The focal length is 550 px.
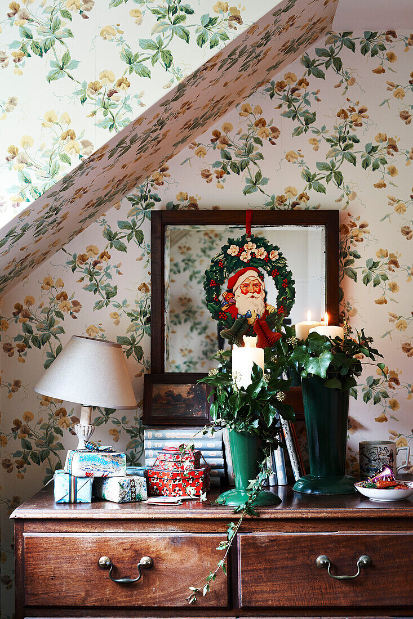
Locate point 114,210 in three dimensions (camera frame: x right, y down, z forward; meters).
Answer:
(-0.33, -0.36, 2.01)

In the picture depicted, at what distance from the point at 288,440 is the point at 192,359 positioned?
44cm

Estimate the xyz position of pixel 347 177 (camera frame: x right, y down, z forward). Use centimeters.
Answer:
(51, -48, 202)

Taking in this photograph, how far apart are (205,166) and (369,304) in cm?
78

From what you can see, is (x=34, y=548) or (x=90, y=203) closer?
(x=34, y=548)

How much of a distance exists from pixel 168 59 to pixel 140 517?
1177 millimetres

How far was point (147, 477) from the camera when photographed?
5.34 feet

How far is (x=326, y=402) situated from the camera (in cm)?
163

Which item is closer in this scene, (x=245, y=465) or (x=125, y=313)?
(x=245, y=465)

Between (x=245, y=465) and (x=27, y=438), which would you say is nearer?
(x=245, y=465)

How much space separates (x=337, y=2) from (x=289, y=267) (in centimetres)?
89

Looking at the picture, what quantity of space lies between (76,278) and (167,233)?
37 centimetres

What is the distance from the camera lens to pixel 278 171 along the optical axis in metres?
2.03

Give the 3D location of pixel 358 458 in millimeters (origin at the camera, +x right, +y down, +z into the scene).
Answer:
(537, 530, 1963)

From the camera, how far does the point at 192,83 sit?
149 cm

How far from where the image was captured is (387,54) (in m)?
2.04

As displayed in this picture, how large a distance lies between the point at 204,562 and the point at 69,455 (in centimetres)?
48

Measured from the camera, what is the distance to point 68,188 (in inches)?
58.4

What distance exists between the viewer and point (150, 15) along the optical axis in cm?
137

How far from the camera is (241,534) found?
144 centimetres

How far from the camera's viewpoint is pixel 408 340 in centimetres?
199
